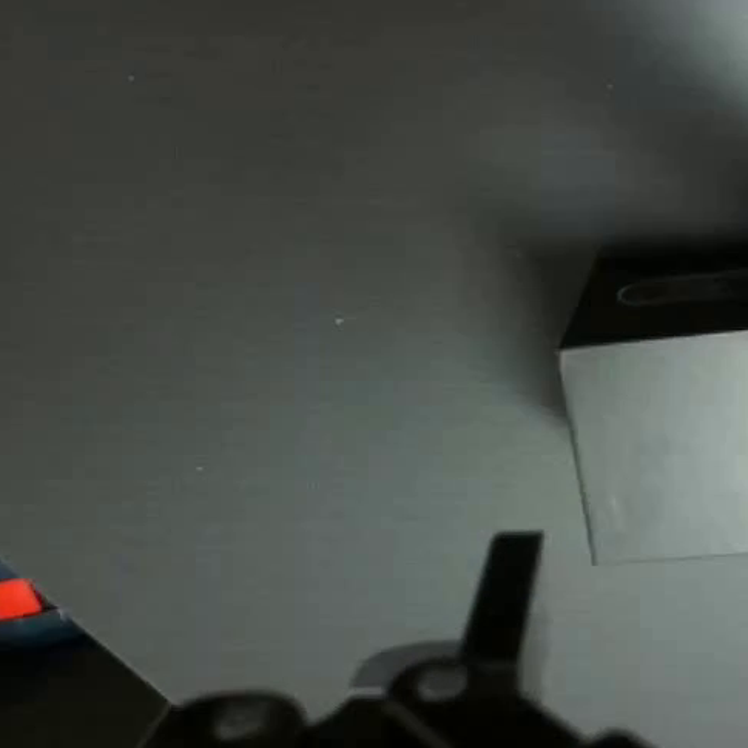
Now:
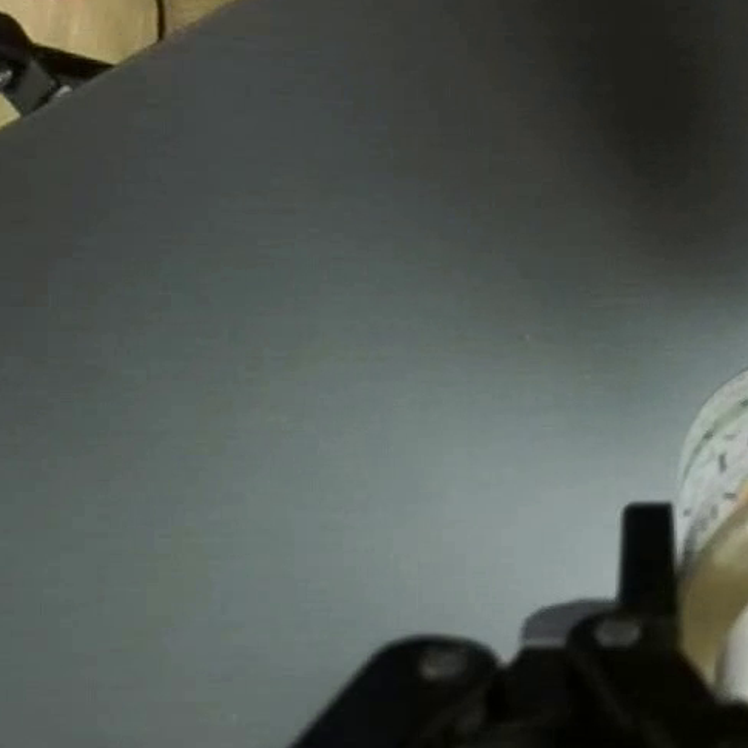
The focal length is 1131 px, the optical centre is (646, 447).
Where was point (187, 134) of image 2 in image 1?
out of view
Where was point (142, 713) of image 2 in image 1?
[512, 122]
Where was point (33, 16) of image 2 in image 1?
out of view
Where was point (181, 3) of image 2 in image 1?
out of view
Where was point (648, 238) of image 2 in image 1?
out of view
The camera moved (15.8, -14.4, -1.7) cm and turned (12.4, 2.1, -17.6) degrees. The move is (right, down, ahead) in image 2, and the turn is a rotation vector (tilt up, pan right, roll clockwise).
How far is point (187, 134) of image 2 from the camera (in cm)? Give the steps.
In image 1: out of view, so can't triangulate
Depth by eye ≈ 40.1 cm
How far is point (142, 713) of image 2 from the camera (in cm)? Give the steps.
In image 1: (512, 122)
Lens distortion: small
Without the rotation = (512, 122) rotated by (-12.4, -2.1, 17.6) degrees = (541, 341)
Disparity in x = 541 − 142 = 399 px
Pixels from centre = 541 − 646 = -105 px
Depth = (focal length × move right − pixels from centre × move ahead) / disparity = (1131 × 15.8 − (-105) × (-1.7)) / 399 = (17869.8 − 178.5) / 399 = 17691.3 / 399 = 44.3 cm
